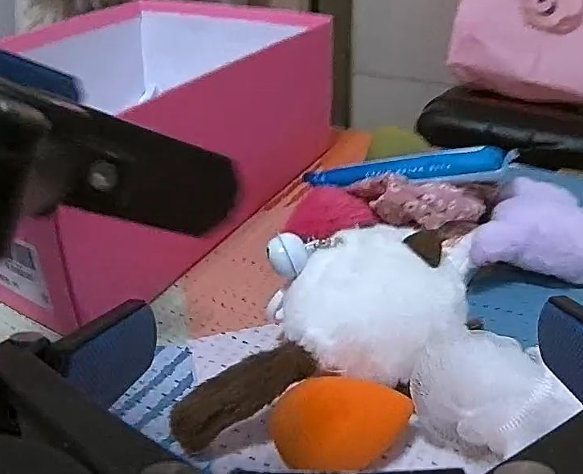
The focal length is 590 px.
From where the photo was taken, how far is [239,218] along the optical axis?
1.290 ft

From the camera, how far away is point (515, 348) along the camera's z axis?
0.22m

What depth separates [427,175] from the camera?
0.35 meters

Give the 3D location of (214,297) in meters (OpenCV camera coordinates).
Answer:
(-0.043, 0.034, 0.332)

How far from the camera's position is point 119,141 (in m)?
0.11

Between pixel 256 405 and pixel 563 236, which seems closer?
pixel 256 405

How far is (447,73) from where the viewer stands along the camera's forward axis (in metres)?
1.12

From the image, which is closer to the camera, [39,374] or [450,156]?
[39,374]

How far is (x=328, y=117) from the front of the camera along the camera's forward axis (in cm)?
48.3

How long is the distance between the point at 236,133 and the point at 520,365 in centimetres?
22.3

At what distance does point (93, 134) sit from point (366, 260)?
0.16 m

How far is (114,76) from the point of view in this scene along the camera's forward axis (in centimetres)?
52.5

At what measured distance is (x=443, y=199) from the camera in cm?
32.8

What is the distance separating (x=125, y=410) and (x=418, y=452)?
129 mm

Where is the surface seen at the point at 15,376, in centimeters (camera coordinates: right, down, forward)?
(-3.9, 2.0, 7.8)

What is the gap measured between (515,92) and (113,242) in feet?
2.79

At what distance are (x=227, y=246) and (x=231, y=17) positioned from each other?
0.22 metres

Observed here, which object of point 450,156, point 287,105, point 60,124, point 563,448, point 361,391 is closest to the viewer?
point 563,448

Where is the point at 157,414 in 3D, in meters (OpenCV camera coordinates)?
(-0.060, 0.080, 0.257)

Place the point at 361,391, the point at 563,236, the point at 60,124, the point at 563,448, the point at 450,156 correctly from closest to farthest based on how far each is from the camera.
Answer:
1. the point at 563,448
2. the point at 60,124
3. the point at 361,391
4. the point at 563,236
5. the point at 450,156

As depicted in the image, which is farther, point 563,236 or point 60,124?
point 563,236

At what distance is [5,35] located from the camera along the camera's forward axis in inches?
59.97

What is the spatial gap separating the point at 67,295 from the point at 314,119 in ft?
0.84
